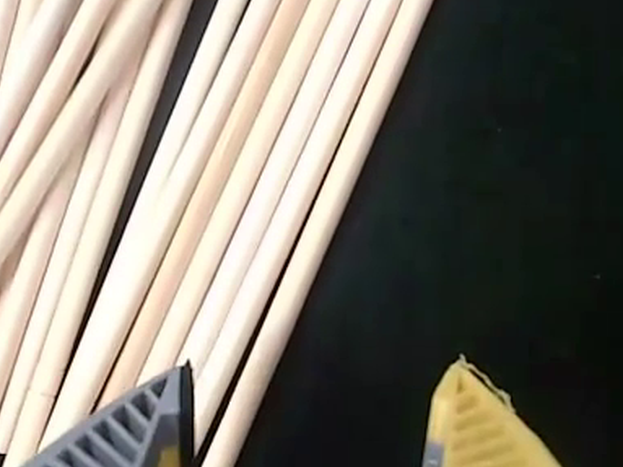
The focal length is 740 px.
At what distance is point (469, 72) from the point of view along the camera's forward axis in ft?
0.503

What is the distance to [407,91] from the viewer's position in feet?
0.505

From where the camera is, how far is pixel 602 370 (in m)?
0.140

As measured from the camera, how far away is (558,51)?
15.3 cm

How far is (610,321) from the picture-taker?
5.56 inches

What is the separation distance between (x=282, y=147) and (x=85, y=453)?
0.075 metres

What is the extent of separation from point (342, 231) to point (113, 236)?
4.9 cm

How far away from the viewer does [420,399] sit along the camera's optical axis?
14.2 cm

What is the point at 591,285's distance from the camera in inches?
5.63

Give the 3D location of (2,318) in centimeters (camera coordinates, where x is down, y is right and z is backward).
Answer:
(1.8, -6.8, -15.6)

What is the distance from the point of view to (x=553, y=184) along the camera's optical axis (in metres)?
0.147

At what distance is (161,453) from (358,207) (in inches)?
2.60

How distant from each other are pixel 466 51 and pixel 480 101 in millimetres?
11

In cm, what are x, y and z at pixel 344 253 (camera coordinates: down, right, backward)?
(0.4, 0.6, -14.9)

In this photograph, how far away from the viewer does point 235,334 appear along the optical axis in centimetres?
14.6

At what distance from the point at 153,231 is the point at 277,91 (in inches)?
1.52

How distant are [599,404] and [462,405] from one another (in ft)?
0.109

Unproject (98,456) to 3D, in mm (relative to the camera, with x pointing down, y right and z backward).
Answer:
(32, -30, -101)
